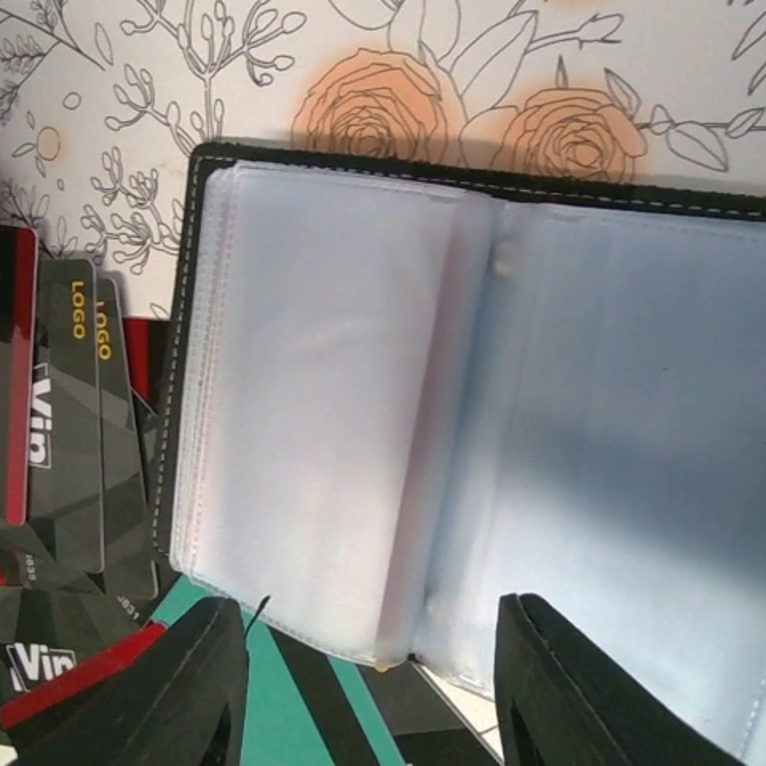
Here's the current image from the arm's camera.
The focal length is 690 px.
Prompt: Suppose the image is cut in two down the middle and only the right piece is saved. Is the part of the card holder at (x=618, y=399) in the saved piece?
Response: yes

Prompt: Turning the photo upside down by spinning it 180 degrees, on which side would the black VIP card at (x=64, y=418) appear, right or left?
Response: right

